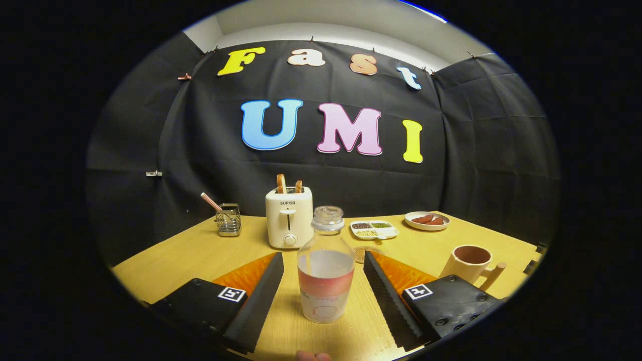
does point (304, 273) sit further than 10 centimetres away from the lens Yep
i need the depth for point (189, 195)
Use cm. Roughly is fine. 61 centimetres
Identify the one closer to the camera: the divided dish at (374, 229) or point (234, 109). The divided dish at (374, 229)
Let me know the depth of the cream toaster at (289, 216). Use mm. 381 millimetres
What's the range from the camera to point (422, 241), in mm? 434 millimetres
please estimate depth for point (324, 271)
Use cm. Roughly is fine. 13 centimetres
